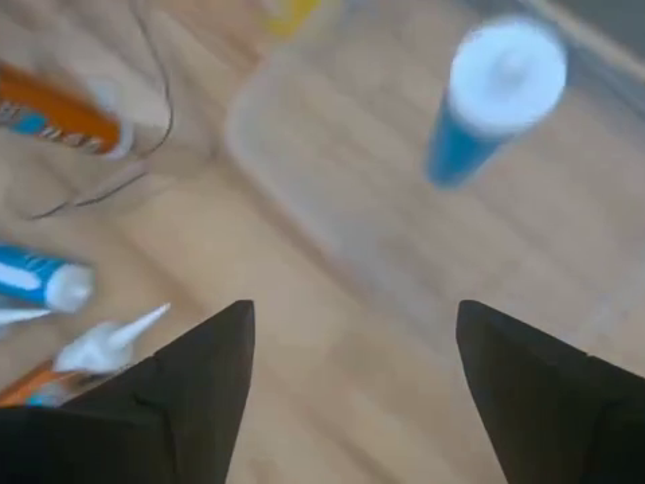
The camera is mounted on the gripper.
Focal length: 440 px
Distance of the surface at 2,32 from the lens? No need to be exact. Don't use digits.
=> nineteen inches
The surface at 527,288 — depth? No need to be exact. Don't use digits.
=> fifteen inches
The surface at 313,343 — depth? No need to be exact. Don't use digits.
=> seventeen inches
